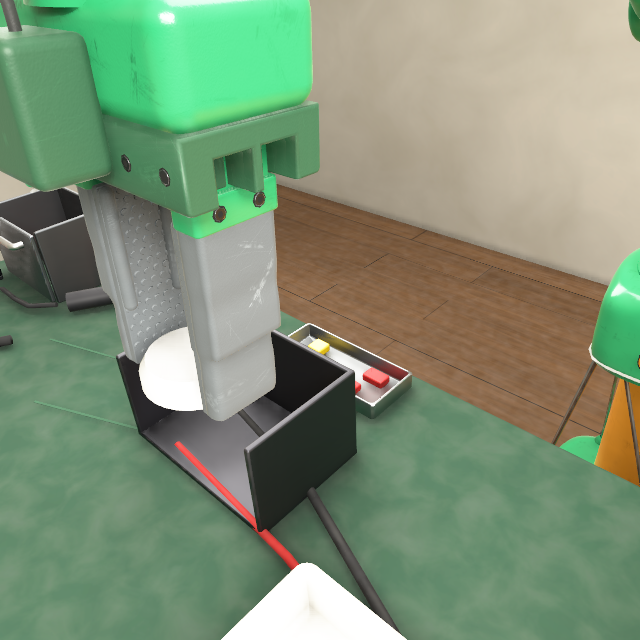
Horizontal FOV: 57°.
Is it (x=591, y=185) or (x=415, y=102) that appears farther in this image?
(x=415, y=102)

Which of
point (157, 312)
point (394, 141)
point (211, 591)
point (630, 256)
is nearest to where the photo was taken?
point (157, 312)

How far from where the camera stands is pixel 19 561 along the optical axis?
0.616 meters

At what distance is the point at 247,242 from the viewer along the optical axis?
17.9cm

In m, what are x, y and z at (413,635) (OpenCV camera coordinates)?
(0.085, 0.287, 0.532)

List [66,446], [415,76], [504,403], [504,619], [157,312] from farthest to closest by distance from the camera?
[415,76], [504,403], [66,446], [504,619], [157,312]

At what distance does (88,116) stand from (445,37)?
2613 millimetres

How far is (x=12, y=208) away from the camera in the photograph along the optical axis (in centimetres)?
112.1

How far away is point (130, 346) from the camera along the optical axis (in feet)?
0.770

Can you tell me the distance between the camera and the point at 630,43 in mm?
1992

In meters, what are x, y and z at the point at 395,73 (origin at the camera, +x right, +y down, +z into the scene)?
(0.345, -1.128, 2.675)

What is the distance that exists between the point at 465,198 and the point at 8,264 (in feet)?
6.828

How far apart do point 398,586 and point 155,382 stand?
0.450 m

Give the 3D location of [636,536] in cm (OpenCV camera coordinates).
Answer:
(32.7, 22.4, 60.5)

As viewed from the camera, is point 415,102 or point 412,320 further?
point 415,102

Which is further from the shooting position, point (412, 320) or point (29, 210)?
point (412, 320)

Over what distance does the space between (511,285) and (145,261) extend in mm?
2409

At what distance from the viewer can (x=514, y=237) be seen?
2626 mm

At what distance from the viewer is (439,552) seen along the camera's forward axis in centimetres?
60.1

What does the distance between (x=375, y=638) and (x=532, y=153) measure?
229.4 centimetres

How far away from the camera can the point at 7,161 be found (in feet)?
0.507

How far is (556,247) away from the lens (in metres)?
2.508

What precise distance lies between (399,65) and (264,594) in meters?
2.544
